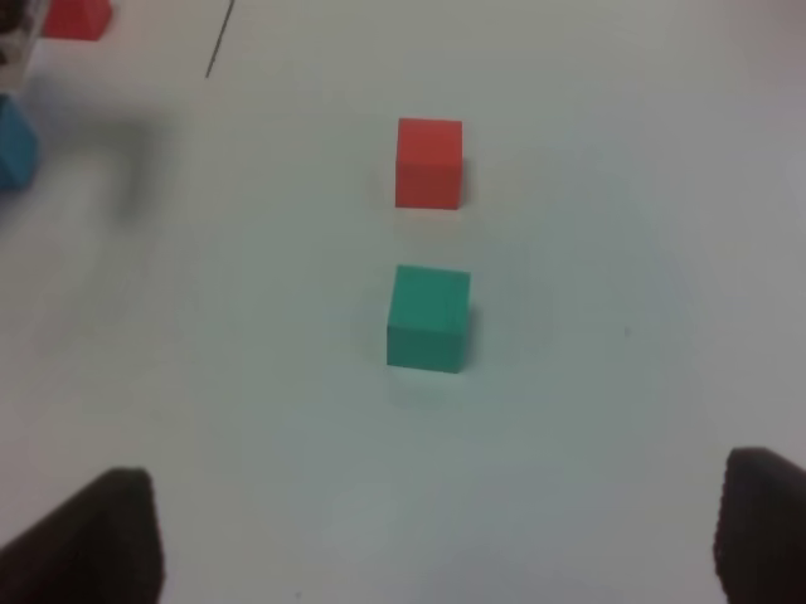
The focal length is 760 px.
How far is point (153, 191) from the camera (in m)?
0.490
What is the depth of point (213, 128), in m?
0.531
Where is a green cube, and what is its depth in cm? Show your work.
Location: (428, 317)
Edge pixels: (423, 368), (435, 268)
Apparent size = sqrt((435 - 423)^2 + (368 - 268)^2) = 101 px
Real size: about 5.4 cm
Distance = focal length * real size / apparent size = 760 * 5.4 / 101 = 40.6 cm
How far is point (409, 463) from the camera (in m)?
0.382
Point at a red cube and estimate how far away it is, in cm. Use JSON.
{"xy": [428, 160], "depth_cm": 46.2}
